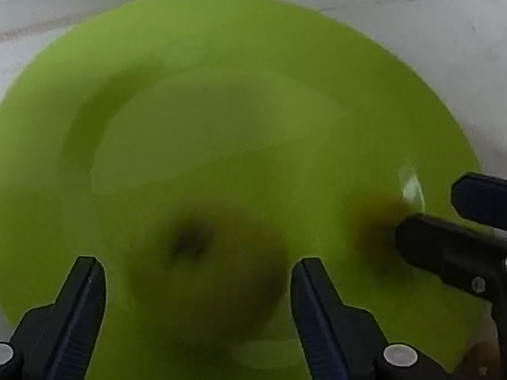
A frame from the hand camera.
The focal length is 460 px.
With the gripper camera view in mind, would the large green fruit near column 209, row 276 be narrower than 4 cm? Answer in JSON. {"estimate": false}
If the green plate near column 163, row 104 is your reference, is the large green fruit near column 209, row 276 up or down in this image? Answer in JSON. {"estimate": "down"}
